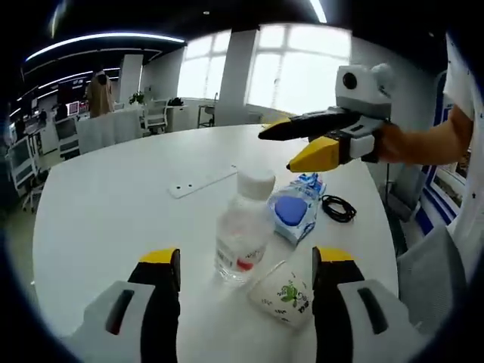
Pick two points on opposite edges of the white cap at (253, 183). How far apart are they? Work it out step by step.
Real size ≈ 3.0 cm
Endpoints: (237, 183), (274, 183)
Size in the image = 274 − 237 = 37 px
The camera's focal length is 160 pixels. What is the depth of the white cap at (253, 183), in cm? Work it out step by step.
Distance = focal length × real size ÷ size in the image = 160 × 3.0 ÷ 37 = 13.0 cm
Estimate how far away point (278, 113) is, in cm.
249.0
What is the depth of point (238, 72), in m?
2.576
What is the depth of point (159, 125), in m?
2.704
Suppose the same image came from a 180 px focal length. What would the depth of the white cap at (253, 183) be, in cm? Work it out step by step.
Distance = focal length × real size ÷ size in the image = 180 × 3.0 ÷ 37 = 14.6 cm
